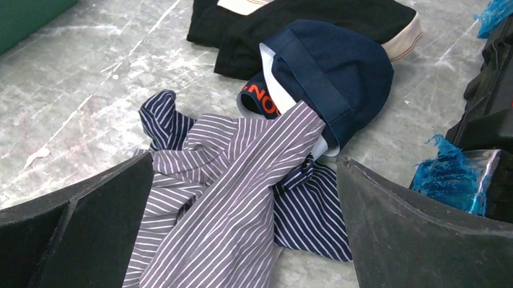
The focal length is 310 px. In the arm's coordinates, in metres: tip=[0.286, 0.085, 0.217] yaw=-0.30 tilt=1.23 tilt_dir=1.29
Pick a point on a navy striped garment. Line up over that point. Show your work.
Navy striped garment: pixel (309, 215)
Spot straight below the gripper: (256, 199)
Error right in the image: about 0.051 m
Error up in the image: about -0.012 m
Image right, in the arm's axes = (cos(yaw), sin(yaw)) = (cos(-0.30), sin(-0.30)) = (0.955, -0.296)
Image up, in the arm's axes = (-sin(yaw), cos(yaw)) = (0.296, 0.955)
Move = error right * image right + error up * image up = 0.051 * (0.955, -0.296) + (-0.012) * (0.296, 0.955) = (0.045, -0.027) m
Goal = tip + move = (0.286, 0.085) + (0.045, -0.027) = (0.331, 0.058) m
Distance to move = sqrt(0.045^2 + (-0.027)^2) = 0.052 m
Lined up before the move (within 0.02 m)? 0.052 >= 0.02, so no
